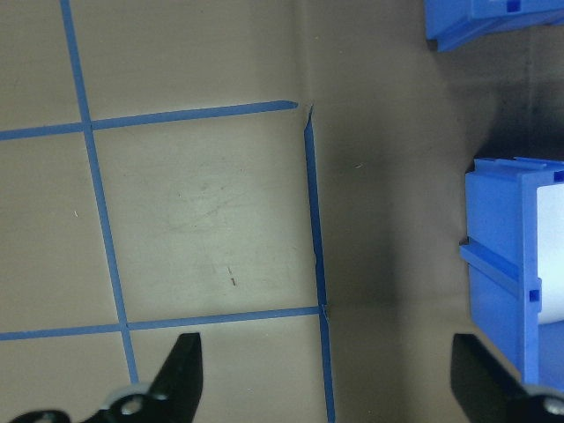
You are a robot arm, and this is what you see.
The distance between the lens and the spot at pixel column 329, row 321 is 483 millimeters.
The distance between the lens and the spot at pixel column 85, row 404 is 515 millimeters.
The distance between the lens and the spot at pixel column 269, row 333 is 488 millimeters.
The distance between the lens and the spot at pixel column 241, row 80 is 432 millimeters.
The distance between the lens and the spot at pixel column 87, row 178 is 456 millimeters.
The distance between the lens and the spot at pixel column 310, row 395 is 503 millimeters.
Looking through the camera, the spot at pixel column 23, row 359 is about 505 millimeters away.
